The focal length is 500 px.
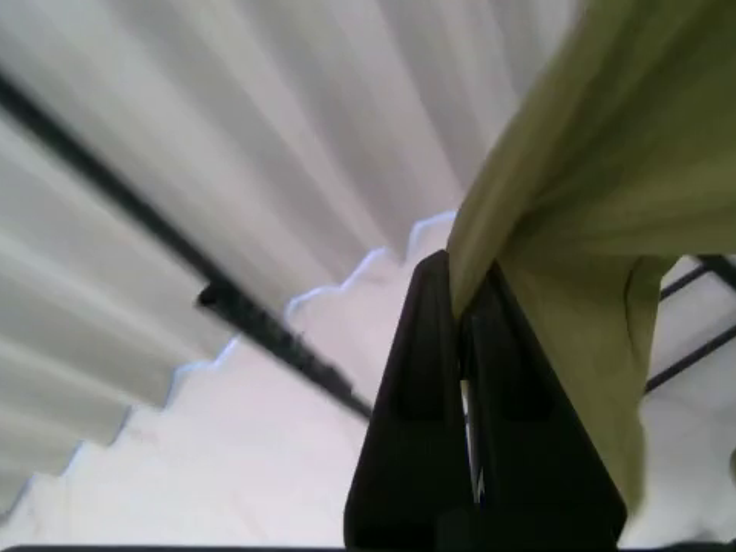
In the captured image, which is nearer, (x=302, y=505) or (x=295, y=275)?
(x=302, y=505)

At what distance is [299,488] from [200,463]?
12.11 inches

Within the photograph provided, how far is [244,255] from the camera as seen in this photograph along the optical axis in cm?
128.8

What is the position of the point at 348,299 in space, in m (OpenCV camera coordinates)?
(-0.049, 0.066, 1.392)

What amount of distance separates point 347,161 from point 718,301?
858 mm

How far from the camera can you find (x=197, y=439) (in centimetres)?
134.8

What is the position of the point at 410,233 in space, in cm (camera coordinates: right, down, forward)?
(12.1, -11.8, 138.9)

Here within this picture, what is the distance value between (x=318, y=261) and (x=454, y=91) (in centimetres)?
54.9

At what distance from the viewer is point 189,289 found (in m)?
1.24

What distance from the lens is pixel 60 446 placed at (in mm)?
1454

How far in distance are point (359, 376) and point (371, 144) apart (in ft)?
1.85

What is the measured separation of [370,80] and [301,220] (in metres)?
0.37

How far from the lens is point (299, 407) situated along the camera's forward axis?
1270mm

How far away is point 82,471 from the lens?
1.46 m

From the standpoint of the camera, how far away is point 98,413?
1.43m

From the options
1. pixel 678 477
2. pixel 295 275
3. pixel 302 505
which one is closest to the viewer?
pixel 678 477

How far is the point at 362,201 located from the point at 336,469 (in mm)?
633

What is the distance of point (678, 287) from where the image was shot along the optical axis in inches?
40.44

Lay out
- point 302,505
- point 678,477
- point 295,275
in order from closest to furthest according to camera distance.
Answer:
point 678,477
point 302,505
point 295,275

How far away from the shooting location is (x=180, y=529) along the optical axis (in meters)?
1.22

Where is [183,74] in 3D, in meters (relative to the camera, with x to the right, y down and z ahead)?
(-0.333, -0.367, 0.933)

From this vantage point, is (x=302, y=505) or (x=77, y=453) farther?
(x=77, y=453)

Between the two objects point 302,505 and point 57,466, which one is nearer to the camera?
point 302,505
